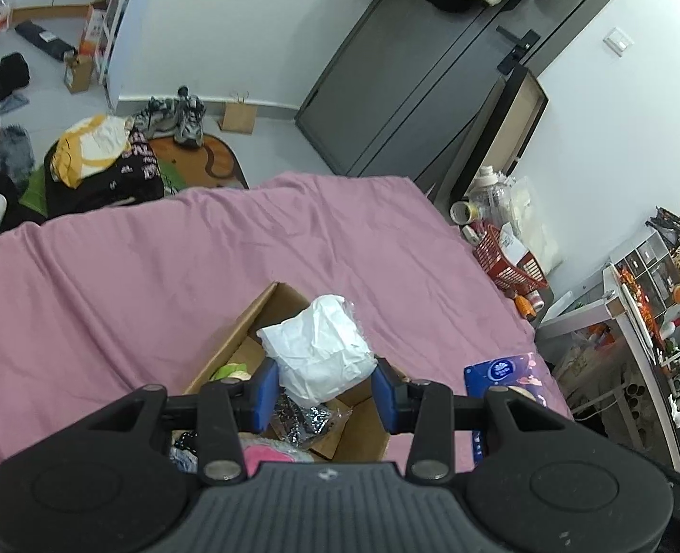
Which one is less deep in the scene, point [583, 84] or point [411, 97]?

point [583, 84]

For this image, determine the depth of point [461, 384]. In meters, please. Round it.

~0.47 m

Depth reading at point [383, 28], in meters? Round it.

~1.21 m

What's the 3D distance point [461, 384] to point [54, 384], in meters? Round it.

~0.49 m

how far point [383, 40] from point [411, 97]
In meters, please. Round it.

~0.30 m

